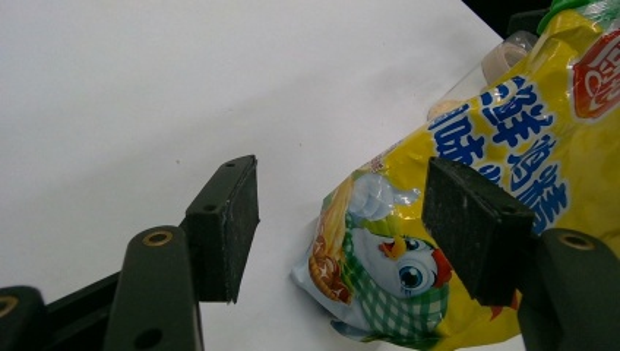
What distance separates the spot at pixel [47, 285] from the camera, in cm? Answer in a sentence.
The camera sees the spot at pixel [47, 285] at a depth of 15.5 cm.
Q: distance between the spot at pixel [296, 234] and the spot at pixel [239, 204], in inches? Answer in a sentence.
The spot at pixel [296, 234] and the spot at pixel [239, 204] sit about 5.4 in from each other.
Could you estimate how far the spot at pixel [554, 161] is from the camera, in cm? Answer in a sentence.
Relative to the camera, the spot at pixel [554, 161] sits at a depth of 10.3 cm.
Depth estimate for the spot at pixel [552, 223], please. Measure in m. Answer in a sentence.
The distance between the lens and the spot at pixel [552, 223] is 0.089 m.
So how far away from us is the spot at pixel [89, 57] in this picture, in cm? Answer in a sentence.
From where the picture was taken, the spot at pixel [89, 57] is about 22.4 cm away.
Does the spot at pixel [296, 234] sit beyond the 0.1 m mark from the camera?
Yes.
